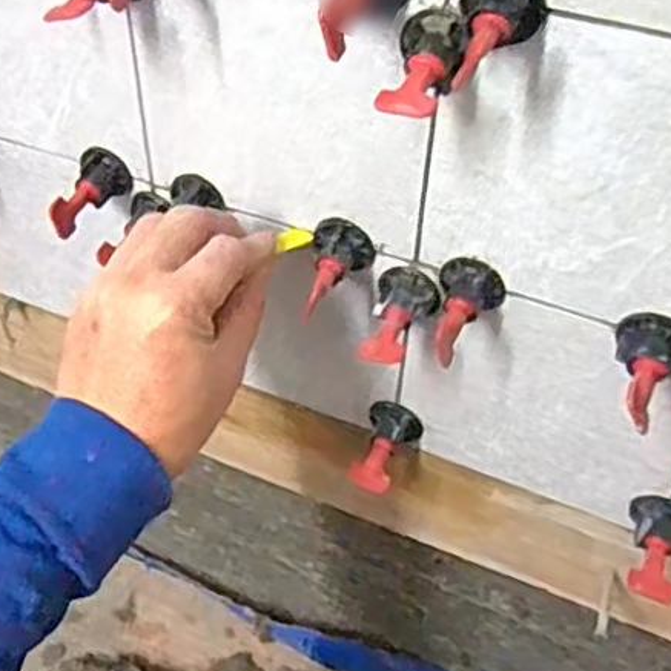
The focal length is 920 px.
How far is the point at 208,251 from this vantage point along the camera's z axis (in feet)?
1.32

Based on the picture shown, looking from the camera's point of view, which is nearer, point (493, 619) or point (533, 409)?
point (533, 409)

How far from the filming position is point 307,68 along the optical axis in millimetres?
395

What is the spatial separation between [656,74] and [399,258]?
16.2 centimetres

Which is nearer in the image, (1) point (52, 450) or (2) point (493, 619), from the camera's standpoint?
(1) point (52, 450)

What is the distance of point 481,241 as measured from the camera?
43.1 cm

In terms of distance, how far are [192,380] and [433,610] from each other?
1.450 ft

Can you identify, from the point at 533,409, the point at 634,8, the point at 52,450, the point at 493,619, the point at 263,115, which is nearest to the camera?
the point at 634,8

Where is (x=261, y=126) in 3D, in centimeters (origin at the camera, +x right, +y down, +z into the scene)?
(-3.5, -10.1, 43.1)

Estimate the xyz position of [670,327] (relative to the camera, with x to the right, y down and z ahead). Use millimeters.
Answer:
(149, -5, 422)

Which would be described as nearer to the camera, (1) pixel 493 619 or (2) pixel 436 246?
(2) pixel 436 246

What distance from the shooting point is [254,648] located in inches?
33.62

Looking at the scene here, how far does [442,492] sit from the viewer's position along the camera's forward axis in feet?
1.94

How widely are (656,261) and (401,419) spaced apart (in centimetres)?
19.5

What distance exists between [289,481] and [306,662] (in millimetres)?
259

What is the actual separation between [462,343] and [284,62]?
0.18m

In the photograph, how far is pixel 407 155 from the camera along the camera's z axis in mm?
409

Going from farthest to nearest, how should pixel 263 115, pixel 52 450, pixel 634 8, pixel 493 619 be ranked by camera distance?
pixel 493 619, pixel 263 115, pixel 52 450, pixel 634 8

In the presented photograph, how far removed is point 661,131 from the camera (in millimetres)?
352

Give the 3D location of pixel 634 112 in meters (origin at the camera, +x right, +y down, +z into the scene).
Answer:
(0.115, -0.086, 0.350)

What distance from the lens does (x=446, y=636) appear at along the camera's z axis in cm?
78.4

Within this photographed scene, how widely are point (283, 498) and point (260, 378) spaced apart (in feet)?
0.60

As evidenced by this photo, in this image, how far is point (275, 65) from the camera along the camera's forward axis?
39.9 cm
